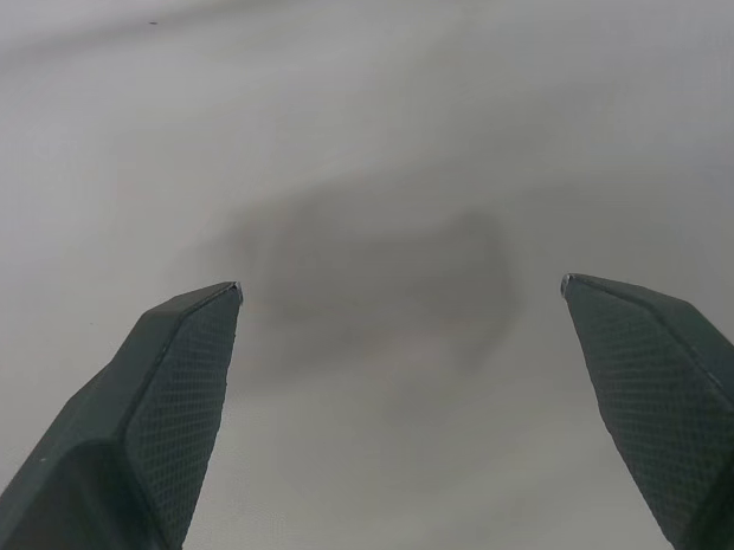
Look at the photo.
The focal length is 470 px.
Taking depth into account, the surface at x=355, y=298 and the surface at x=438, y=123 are 52 millimetres apart.
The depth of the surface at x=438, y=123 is 124 millimetres.
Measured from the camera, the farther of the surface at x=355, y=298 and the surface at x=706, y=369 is the surface at x=355, y=298.
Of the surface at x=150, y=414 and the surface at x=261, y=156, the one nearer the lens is the surface at x=150, y=414.
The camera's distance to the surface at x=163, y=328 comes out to 69 millimetres.
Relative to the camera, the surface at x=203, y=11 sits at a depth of 114 millimetres.
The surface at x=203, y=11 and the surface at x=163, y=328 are 86 millimetres apart.
